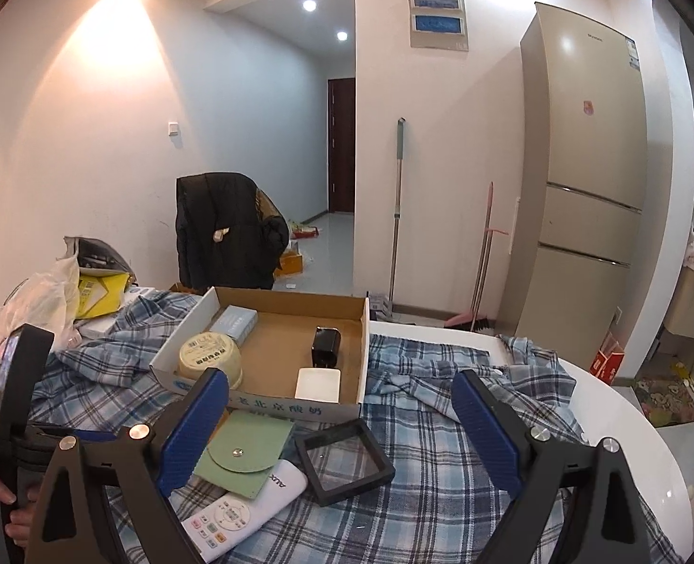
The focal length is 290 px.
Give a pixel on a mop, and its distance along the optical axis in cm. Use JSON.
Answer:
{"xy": [397, 209], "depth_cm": 156.1}

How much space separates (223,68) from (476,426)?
2.770 meters

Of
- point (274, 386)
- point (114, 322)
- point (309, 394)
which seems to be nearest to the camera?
point (309, 394)

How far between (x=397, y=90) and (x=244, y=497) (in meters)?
1.712

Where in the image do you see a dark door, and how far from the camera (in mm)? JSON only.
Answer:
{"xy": [342, 147], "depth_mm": 4068}

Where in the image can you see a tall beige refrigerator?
(585, 181)

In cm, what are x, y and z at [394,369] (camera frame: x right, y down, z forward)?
(5.7, 10.5, 33.8)

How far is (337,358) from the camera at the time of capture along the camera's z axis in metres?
0.352

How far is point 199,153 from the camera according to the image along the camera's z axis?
1893 mm

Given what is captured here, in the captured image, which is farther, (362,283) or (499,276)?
(362,283)

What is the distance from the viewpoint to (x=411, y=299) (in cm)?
177.7

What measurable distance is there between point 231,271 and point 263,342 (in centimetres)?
119.2

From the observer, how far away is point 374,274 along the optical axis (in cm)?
180.0

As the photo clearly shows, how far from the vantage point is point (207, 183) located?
133.8cm

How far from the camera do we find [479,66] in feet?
3.657

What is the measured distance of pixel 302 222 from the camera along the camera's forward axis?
12.437 ft

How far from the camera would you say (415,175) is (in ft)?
4.892

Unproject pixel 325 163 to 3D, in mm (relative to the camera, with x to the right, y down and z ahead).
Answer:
(-317, -1802, 4170)

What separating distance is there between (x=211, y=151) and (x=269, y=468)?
2.411 meters

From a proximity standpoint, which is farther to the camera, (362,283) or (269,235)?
(362,283)
